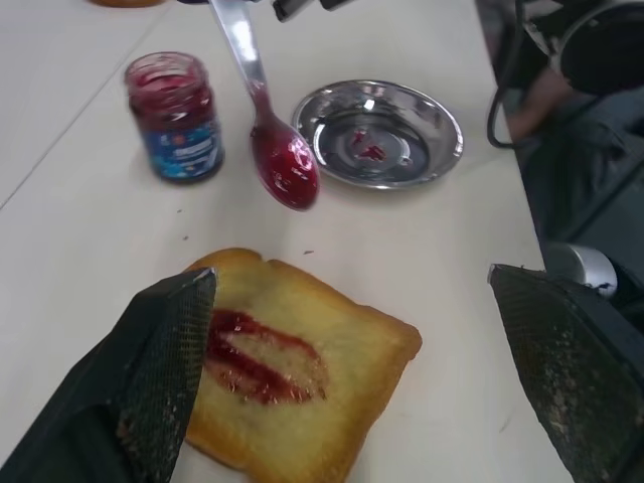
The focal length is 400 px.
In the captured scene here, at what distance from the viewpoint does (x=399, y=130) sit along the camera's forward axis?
35.0cm

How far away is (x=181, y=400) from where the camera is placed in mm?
75

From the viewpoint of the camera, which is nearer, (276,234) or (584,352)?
(584,352)

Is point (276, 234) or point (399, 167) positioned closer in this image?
point (276, 234)

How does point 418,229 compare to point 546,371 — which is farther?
point 418,229

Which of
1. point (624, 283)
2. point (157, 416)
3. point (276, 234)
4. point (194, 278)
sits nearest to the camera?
point (157, 416)

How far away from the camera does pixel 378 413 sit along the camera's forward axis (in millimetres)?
203

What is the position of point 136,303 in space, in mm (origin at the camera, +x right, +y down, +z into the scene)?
(-34, 10, 72)

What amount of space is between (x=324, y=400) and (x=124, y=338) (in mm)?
151

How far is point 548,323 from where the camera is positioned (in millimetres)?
76

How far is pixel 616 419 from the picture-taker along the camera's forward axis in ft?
0.20

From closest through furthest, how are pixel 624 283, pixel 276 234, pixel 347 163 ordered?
pixel 276 234 < pixel 347 163 < pixel 624 283

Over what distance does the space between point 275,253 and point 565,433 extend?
0.715 ft

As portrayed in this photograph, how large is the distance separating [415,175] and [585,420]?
10.62 inches

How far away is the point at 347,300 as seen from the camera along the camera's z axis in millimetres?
234

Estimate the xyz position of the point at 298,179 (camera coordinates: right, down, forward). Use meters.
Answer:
(-0.010, -0.027, 0.166)

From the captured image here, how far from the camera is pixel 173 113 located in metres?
0.26

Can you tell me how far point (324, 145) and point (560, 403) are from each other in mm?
288

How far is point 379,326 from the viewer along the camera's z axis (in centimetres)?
22.1

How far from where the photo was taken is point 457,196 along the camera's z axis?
315mm

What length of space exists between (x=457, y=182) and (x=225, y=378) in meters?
0.23

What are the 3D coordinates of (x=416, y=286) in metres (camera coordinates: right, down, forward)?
(0.062, 0.027, 0.263)

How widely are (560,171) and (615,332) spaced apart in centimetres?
94.2
